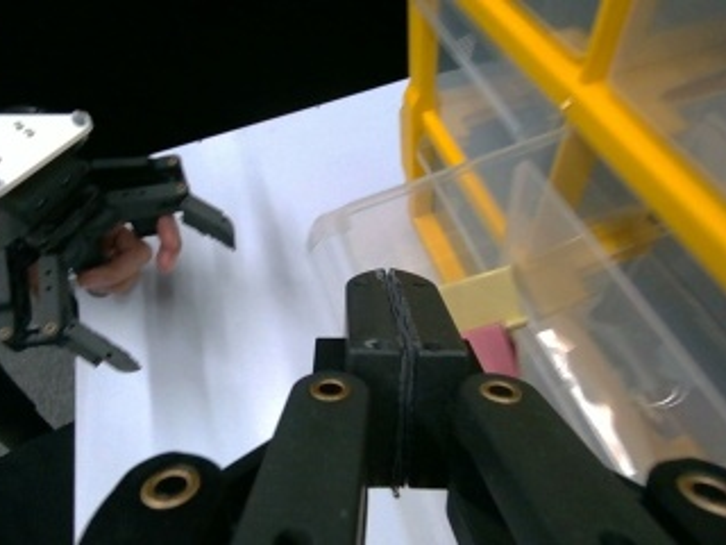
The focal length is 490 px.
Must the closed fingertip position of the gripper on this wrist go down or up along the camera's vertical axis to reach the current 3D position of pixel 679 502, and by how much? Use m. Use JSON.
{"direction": "down", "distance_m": 0.019}

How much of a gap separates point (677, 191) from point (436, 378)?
0.328 feet

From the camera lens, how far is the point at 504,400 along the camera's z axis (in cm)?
7.1

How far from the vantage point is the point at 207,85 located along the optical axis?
2.059 feet

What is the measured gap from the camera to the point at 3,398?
1.659ft

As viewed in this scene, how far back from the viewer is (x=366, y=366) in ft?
0.27

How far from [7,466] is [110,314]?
6.38 inches

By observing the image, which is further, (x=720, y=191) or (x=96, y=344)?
(x=96, y=344)

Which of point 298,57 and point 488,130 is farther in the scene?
point 298,57

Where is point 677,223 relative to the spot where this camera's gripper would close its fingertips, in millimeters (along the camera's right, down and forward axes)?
(83, -20, 26)

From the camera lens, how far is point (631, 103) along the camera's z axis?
0.15m

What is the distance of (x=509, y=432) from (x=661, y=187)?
11.0 cm

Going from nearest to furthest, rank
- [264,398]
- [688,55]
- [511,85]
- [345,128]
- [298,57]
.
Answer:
[688,55]
[511,85]
[264,398]
[345,128]
[298,57]

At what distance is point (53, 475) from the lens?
39.0 cm

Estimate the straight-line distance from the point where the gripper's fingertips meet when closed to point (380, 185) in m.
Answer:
0.34

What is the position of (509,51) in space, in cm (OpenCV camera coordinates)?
(5.5, -8.4, 19.0)

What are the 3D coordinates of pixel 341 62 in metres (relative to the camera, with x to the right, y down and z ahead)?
(-0.030, -0.285, 0.667)

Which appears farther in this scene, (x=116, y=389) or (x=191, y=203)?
(x=116, y=389)

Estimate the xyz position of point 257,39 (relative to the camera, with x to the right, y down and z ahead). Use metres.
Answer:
(-0.132, -0.291, 0.608)

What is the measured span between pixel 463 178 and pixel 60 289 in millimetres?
222

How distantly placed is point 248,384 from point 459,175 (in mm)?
234

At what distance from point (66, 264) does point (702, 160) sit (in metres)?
0.29

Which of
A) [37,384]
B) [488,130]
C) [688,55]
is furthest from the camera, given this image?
[37,384]

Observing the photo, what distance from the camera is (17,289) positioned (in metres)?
0.25

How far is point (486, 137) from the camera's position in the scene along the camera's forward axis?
253 mm

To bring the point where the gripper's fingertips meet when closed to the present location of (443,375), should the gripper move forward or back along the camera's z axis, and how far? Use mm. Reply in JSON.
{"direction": "back", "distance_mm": 32}

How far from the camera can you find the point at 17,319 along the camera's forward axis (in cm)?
24.7
